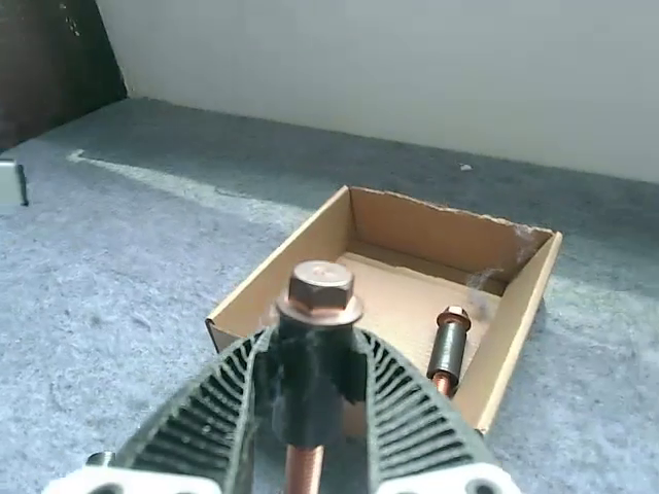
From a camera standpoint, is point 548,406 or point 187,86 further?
point 187,86

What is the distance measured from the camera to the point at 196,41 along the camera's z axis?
57.8 cm

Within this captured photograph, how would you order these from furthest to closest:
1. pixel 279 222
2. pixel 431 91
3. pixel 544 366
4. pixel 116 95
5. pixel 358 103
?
pixel 116 95
pixel 358 103
pixel 431 91
pixel 279 222
pixel 544 366

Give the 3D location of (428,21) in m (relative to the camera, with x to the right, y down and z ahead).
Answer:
(0.080, -0.205, 0.422)

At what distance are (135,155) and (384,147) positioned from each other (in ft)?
0.949

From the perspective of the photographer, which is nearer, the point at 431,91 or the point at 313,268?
the point at 313,268

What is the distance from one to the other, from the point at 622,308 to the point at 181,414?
0.959 ft

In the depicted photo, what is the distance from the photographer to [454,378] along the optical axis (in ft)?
0.813

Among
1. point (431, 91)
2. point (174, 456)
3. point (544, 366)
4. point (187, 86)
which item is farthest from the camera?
point (187, 86)

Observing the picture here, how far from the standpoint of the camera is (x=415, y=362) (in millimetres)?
272

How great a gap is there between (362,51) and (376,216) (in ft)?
0.713

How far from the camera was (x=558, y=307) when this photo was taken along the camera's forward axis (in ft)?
0.980

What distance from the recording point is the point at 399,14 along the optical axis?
0.433 meters

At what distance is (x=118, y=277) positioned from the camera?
365mm

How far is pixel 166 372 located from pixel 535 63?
0.376 metres

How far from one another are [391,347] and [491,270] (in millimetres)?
217

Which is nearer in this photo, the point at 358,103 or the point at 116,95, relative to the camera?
the point at 358,103

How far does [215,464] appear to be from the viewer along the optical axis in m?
0.080

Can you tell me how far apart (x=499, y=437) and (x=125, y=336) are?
241 millimetres

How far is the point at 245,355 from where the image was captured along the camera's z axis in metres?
0.110

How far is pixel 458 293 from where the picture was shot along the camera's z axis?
31.2 centimetres

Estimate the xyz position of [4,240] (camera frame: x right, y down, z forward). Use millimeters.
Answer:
(-306, -7, 423)

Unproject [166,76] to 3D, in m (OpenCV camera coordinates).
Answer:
(-0.240, -0.235, 0.642)
